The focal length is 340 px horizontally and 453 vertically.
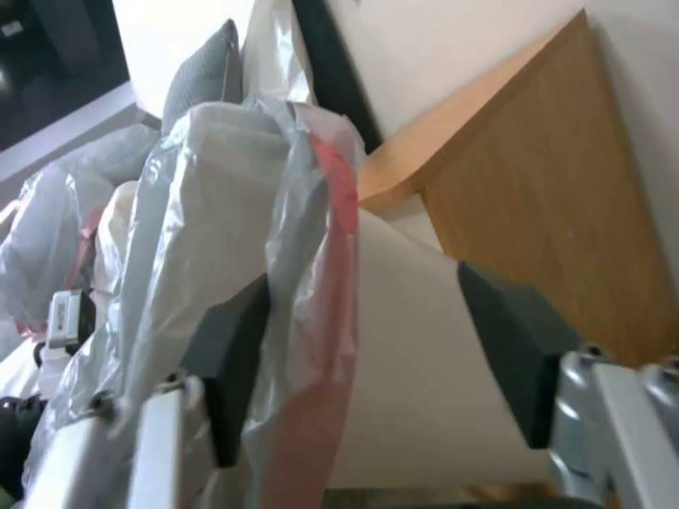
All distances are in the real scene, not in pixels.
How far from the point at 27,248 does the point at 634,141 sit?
98.6cm

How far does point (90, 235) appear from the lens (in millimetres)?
631

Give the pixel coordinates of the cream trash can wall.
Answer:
(411, 368)

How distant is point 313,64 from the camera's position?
2.717 ft

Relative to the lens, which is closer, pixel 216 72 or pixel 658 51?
pixel 658 51

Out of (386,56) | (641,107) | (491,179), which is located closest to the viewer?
(491,179)

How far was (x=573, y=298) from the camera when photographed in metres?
0.422

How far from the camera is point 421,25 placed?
2.073ft

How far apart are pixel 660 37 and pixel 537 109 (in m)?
0.159

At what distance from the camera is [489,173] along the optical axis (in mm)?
363

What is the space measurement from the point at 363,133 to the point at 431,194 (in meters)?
0.576

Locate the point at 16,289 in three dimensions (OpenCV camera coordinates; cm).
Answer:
(-57.7, 4.4, 60.2)

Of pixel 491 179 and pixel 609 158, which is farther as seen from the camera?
pixel 609 158

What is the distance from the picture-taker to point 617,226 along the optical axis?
468mm

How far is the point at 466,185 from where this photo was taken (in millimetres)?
347

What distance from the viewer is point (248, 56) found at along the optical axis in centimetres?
78.5

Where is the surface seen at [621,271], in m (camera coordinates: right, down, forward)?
(0.388, 0.015, 0.469)

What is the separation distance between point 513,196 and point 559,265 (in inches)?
3.87
